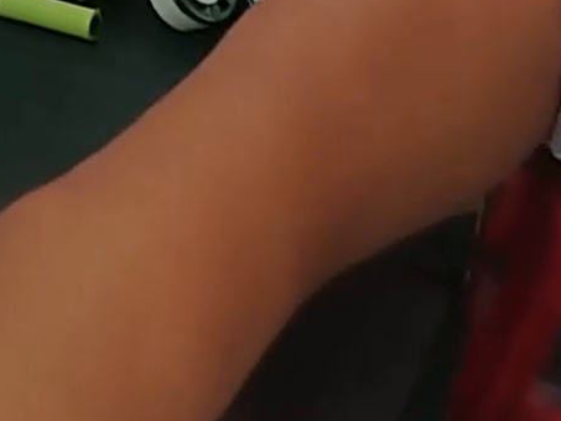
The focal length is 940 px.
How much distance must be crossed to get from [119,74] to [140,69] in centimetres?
1.1

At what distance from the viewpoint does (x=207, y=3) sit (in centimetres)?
43.8

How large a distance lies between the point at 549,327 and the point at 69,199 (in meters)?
0.760

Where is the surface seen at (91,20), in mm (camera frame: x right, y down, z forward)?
(-87, -87, 441)

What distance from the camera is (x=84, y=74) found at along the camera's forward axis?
17.47 inches

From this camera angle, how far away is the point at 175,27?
44.2 centimetres

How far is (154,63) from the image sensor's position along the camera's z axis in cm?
45.7

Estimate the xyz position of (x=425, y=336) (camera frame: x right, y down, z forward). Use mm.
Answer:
(50, 44, 323)

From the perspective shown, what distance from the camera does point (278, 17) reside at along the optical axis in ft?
0.825

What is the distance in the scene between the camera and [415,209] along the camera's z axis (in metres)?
0.257

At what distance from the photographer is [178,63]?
46.0 centimetres

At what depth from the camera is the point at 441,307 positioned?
0.332m

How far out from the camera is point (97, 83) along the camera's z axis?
1.459ft

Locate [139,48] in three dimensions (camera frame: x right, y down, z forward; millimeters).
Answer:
(-67, -76, 453)

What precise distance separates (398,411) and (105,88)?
0.220 meters
